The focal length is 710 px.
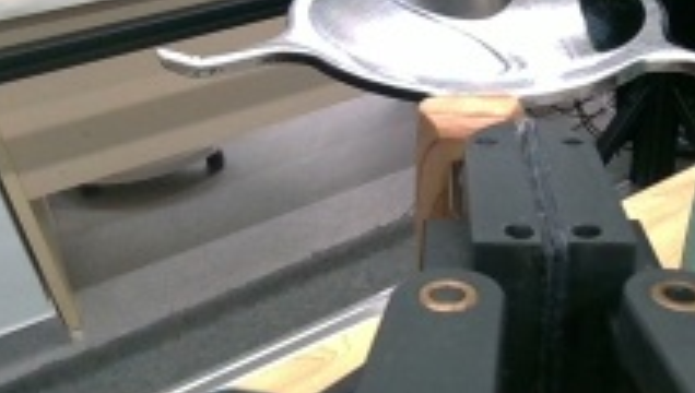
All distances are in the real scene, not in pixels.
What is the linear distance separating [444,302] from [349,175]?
189.7 centimetres

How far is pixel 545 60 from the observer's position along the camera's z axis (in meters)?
0.128

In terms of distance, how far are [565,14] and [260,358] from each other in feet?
4.536

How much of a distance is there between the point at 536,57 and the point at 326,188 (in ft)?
5.922

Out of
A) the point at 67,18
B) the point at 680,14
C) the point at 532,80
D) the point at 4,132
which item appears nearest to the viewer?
the point at 532,80

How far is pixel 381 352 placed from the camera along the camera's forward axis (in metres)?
0.064

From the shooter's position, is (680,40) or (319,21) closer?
(319,21)

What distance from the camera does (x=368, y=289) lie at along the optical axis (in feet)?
5.178

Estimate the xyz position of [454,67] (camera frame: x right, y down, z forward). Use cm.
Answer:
(1.9, -2.3, 12.6)

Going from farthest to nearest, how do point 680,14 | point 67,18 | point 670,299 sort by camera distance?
point 680,14 → point 67,18 → point 670,299

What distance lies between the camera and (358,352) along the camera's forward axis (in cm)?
61.5

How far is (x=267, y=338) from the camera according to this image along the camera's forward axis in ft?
4.933

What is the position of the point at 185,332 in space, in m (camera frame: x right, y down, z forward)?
(-0.327, 0.278, 1.556)

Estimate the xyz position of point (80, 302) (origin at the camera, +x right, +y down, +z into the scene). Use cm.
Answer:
(-57.6, 22.9, 167.9)

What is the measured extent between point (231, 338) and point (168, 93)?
0.512 metres

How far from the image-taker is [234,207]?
1912mm

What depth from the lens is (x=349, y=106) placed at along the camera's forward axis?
231.3cm

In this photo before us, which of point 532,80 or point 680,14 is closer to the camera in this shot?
point 532,80

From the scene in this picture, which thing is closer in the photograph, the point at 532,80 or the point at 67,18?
the point at 532,80

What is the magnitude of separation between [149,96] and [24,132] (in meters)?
0.224

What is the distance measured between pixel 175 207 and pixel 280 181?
0.276 metres

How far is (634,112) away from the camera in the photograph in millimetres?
1548

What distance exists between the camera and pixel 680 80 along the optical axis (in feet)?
5.116
